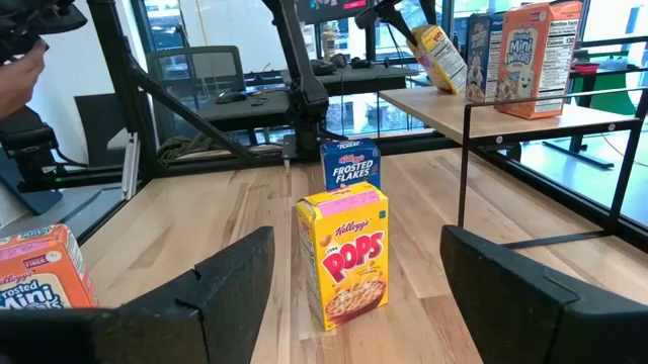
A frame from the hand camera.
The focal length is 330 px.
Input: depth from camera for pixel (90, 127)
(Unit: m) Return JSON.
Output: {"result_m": 3.08}
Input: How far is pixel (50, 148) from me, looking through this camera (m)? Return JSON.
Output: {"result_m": 0.72}
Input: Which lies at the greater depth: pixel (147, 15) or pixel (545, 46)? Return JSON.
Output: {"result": "pixel (147, 15)"}
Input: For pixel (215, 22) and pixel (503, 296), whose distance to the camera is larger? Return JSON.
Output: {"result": "pixel (215, 22)"}
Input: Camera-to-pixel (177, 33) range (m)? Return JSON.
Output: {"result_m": 3.27}
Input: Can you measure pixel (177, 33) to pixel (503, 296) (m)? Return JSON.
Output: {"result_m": 3.87}
